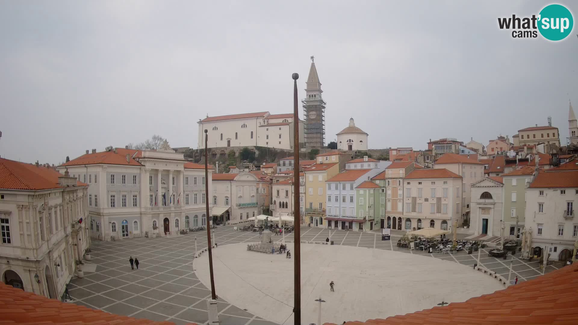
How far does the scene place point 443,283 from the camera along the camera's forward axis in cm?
2617

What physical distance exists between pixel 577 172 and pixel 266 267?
30304 mm

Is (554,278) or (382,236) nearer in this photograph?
(554,278)

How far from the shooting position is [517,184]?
143 ft

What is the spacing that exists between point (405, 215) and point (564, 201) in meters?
23.1

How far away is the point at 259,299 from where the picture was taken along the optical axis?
23.0 m

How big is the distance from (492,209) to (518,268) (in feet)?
56.3

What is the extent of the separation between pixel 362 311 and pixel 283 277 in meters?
8.90

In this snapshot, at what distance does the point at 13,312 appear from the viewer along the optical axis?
22.2 ft

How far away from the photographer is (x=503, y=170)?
194ft

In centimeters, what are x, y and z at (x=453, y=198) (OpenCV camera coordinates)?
(2349, 514, 4966)

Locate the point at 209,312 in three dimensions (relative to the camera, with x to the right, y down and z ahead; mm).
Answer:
(-4041, 7658, 17781)

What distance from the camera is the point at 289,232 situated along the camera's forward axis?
53156 mm

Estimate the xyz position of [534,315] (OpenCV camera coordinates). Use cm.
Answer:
(339, 212, 480)

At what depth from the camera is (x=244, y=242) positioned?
44406 millimetres

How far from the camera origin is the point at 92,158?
4862 centimetres

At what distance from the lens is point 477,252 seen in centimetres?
3719

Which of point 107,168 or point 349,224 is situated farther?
point 349,224

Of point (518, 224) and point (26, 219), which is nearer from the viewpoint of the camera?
point (26, 219)

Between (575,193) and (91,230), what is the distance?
5423cm

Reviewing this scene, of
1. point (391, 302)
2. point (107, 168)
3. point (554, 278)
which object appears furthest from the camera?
point (107, 168)

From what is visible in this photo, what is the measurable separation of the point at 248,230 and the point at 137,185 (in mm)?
17662

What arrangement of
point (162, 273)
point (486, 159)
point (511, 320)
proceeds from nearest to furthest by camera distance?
point (511, 320) → point (162, 273) → point (486, 159)
